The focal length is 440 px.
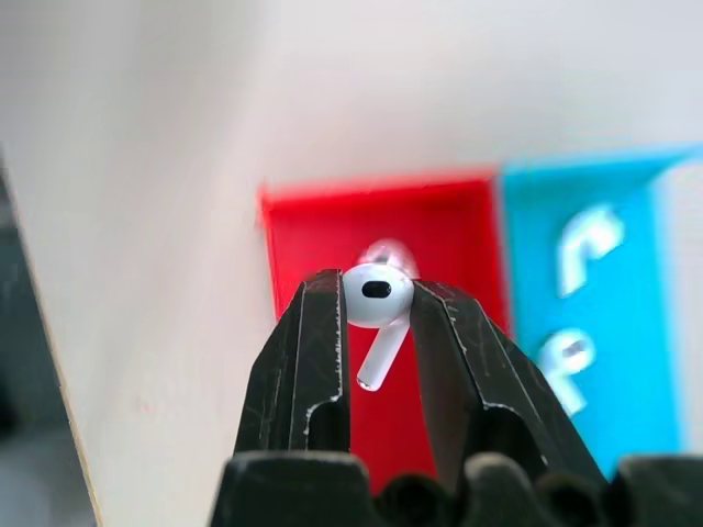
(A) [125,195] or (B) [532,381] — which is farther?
(A) [125,195]

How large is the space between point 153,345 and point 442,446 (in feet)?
0.41

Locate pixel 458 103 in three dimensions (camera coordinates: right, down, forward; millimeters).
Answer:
(43, -60, 164)

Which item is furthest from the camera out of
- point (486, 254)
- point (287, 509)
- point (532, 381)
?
point (486, 254)

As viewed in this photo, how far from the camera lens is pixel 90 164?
158 mm

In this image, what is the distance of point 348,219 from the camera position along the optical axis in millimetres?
159

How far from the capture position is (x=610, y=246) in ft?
0.54

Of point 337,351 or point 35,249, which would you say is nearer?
point 337,351

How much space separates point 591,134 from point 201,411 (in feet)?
0.60

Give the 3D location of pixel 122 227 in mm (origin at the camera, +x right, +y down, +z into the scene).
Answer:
(-83, -13, 160)

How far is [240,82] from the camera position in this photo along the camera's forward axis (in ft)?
0.53

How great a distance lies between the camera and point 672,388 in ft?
0.55

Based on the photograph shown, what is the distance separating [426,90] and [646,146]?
90 millimetres

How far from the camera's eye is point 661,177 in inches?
6.54

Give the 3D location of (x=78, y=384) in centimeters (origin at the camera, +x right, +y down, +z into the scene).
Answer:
(-9.9, 4.6, 15.9)

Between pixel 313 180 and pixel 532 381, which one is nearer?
pixel 532 381

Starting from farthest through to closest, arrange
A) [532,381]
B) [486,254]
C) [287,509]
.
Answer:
[486,254] → [532,381] → [287,509]

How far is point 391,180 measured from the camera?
6.42 inches

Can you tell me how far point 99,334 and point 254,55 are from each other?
0.391ft

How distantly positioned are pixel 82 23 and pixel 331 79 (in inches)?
3.64

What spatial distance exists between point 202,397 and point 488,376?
0.13 meters

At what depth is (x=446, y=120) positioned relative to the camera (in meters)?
0.16

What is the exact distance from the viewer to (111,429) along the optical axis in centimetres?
16.0
